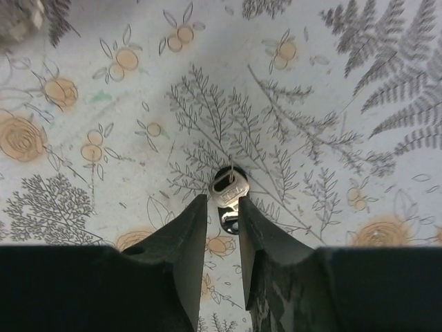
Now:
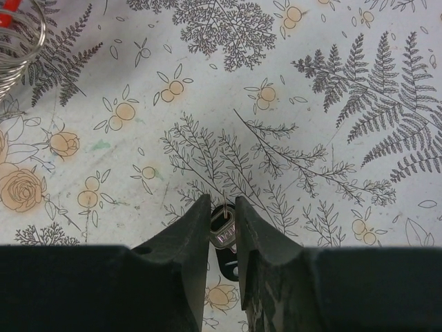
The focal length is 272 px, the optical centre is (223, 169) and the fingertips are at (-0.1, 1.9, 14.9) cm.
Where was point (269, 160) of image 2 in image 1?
[279, 125]
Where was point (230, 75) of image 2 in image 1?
[248, 23]
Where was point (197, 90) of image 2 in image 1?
[209, 39]
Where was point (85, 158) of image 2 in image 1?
[85, 109]
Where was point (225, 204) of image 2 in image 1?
[231, 167]
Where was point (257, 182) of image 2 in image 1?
[263, 146]
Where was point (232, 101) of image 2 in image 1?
[247, 56]
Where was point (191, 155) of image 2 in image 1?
[199, 114]
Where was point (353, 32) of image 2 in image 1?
out of view
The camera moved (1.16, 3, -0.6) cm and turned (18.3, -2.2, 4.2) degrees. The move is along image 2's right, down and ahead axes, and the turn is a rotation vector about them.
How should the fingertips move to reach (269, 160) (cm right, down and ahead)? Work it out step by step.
In image 1: (279, 125)
Lens distortion: small
With the camera's turn undone = (279, 125) rotated by (-18.3, 2.2, -4.2) degrees = (290, 208)
Parallax in y = 208 - 160 = 48 px
Pixels from centre = 208 - 169 = 39 px
Depth = (focal length * move down - pixels from centre * move ahead) / parallax = (272 * 3 - 39 * (-0.6)) / 48 = (816 - (-23.4)) / 48 = 839.4 / 48 = 17.5 cm
Right of the camera = (x - centre x) * depth / focal length = (269 - 223) * 17.5 / 272 = 3.0 cm
Down from the camera = (y - centre y) * depth / focal length = (160 - 169) * 17.5 / 272 = -0.6 cm
Offset = (right, down, depth) - fingertips = (3.0, -0.6, 17.5) - (-0.1, 1.9, 14.9) = (3.1, -2.5, 2.6) cm
Between the fingers? no
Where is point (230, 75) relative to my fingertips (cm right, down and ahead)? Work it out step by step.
In image 1: (248, 23)
Lens distortion: small
With the camera's turn undone = (248, 23) rotated by (-18.3, 2.2, -4.2) degrees = (249, 119)
Parallax in y = 119 - 75 = 44 px
Pixels from centre = 119 - 169 = -50 px
Depth = (focal length * move down - pixels from centre * move ahead) / parallax = (272 * 3 - (-50) * (-0.6)) / 44 = (816 - 30) / 44 = 786 / 44 = 17.9 cm
Right of the camera = (x - centre x) * depth / focal length = (230 - 223) * 17.9 / 272 = 0.5 cm
Down from the camera = (y - centre y) * depth / focal length = (75 - 169) * 17.9 / 272 = -6.2 cm
Offset = (right, down, depth) - fingertips = (0.5, -6.2, 17.9) - (-0.1, 1.9, 14.9) = (0.6, -8.1, 3.0) cm
Between the fingers? no
